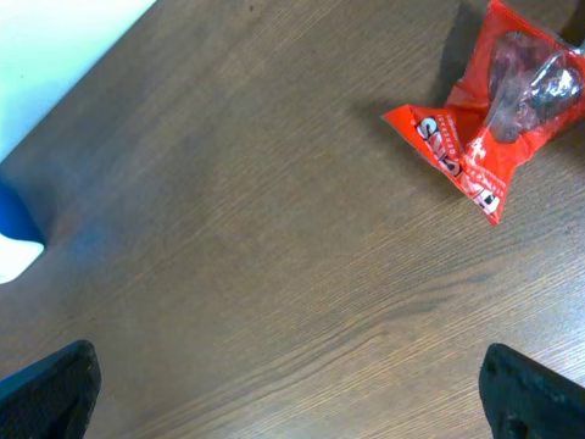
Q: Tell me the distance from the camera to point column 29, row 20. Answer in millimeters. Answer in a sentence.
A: The depth is 379 mm.
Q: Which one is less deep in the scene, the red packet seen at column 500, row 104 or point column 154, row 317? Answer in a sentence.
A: It looks like the red packet seen at column 500, row 104 is nearer.
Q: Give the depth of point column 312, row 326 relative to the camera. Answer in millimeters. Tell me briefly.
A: 374 mm.
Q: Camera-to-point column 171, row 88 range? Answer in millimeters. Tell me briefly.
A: 427 mm, roughly.
